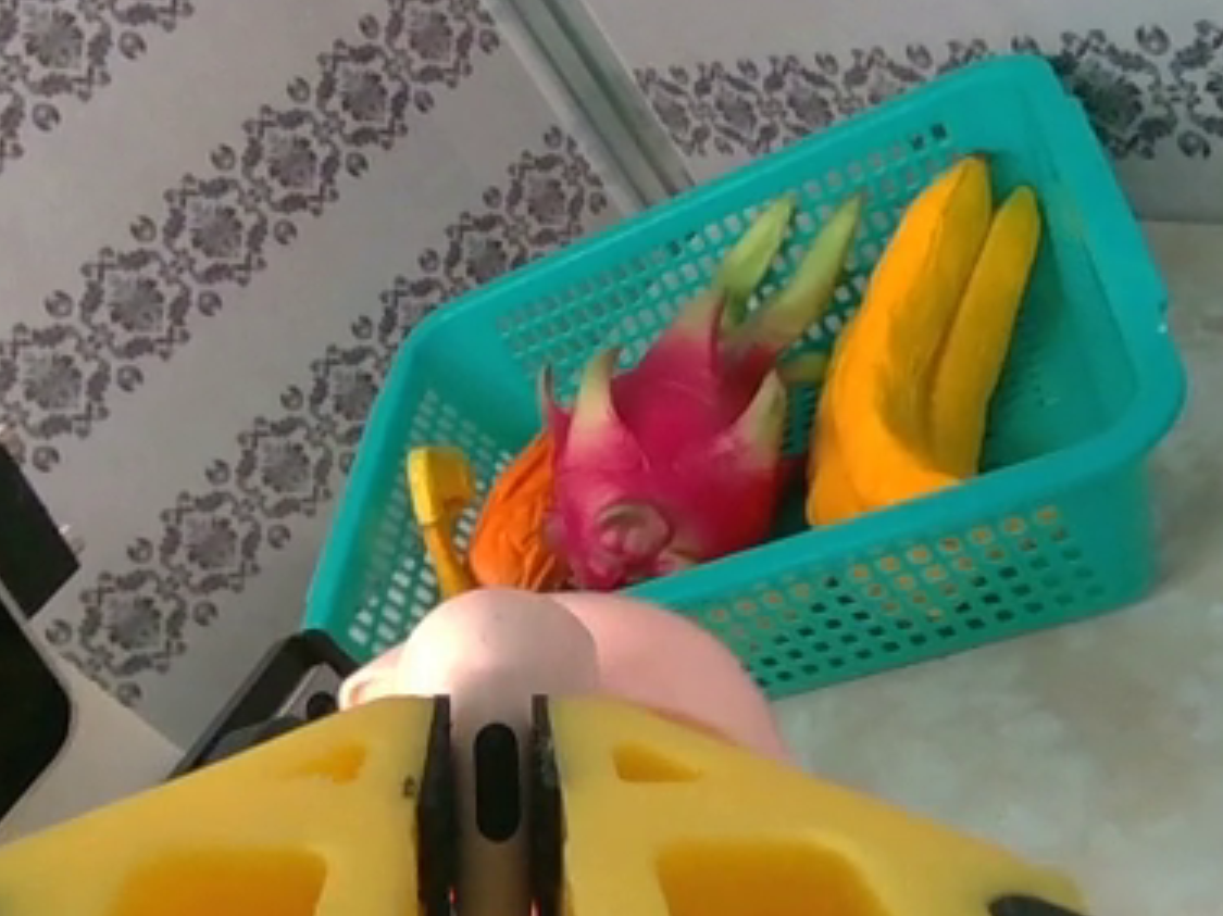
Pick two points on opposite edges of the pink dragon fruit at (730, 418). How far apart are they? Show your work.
True size ≈ 8.9 cm
Edge pixels: (676, 322), (778, 501)
Size in the image = √((778 - 676)² + (501 - 322)²) = 206 px
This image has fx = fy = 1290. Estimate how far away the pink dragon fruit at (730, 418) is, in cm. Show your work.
Depth = focal length · true size / size in the image = 1290 · 8.9 / 206 = 55.7 cm
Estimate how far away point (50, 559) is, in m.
0.174
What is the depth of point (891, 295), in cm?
53.8
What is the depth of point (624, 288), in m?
0.660
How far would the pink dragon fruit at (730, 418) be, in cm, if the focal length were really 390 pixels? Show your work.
Depth = focal length · true size / size in the image = 390 · 8.9 / 206 = 16.8 cm
